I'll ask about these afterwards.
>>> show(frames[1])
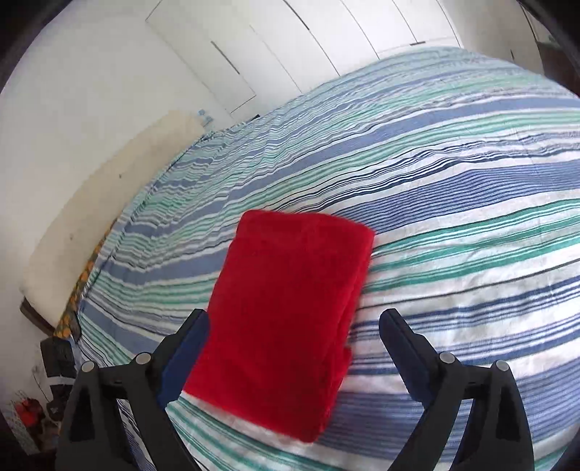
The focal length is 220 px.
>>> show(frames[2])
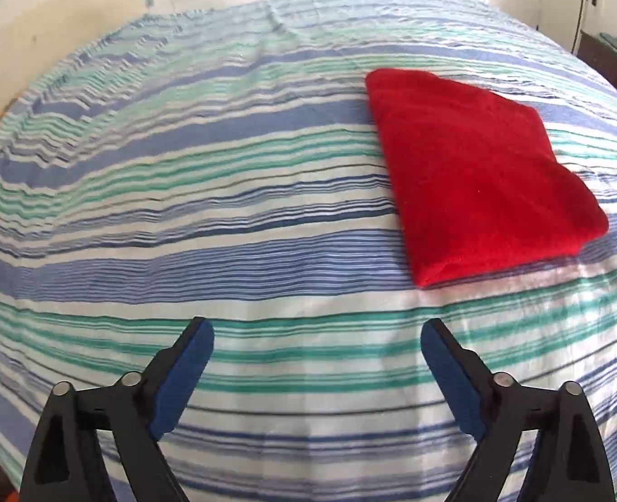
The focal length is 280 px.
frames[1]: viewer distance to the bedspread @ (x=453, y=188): 17.8 centimeters.
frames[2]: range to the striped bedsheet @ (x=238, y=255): 22.5 centimeters.
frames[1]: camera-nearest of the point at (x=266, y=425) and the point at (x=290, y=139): The point at (x=266, y=425).
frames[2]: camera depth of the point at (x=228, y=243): 23.3 centimeters.
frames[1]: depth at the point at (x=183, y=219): 68.4 centimeters.
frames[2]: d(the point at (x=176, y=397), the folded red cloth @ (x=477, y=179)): 23.4 centimeters.
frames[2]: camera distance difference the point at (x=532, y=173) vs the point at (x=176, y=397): 11.5 centimeters.
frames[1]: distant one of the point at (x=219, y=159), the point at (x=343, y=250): The point at (x=219, y=159).
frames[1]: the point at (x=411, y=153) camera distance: 25.0 centimeters.
